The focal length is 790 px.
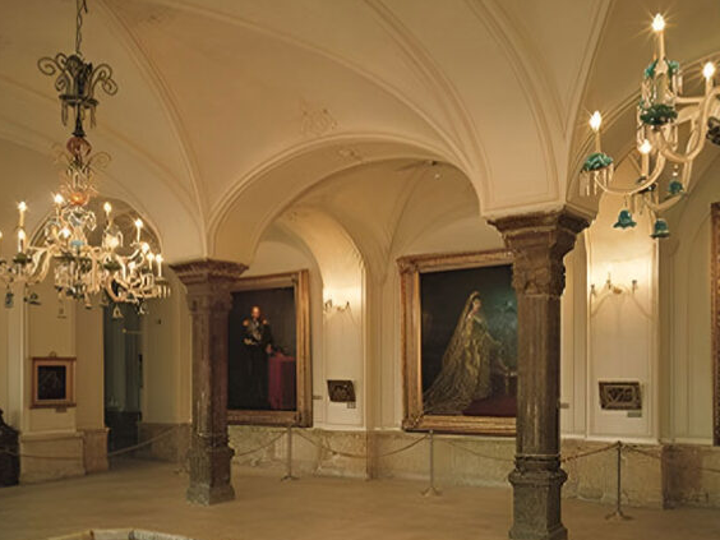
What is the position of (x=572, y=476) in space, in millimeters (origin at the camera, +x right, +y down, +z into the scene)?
(2847, 2772, 10535)

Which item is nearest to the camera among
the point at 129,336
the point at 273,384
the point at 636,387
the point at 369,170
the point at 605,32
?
the point at 605,32

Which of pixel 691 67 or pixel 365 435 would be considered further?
pixel 365 435

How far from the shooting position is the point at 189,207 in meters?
10.5

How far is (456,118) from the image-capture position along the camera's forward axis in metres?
7.83

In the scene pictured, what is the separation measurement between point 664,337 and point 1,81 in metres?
8.50

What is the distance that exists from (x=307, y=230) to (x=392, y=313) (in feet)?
6.40

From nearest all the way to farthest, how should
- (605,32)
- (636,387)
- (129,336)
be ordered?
(605,32)
(636,387)
(129,336)

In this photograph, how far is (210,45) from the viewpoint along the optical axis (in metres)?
8.20

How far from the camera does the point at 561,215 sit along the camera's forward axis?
7.55 metres

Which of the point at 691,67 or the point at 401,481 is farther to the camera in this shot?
the point at 401,481

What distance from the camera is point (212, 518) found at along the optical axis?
30.3ft

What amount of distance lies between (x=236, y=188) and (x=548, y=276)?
14.2 ft

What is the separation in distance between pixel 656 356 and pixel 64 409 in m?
9.34

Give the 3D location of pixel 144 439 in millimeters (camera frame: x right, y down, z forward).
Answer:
(-4358, 3446, 16000)

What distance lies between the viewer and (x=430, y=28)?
23.2 ft

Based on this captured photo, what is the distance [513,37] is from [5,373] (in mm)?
10007

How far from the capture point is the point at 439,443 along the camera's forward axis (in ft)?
39.8

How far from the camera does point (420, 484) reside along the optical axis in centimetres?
1199

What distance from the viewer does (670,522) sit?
8.80 meters

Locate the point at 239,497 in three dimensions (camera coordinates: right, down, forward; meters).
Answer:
(-1.67, 3.15, 10.89)

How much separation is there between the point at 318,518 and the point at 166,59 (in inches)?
213
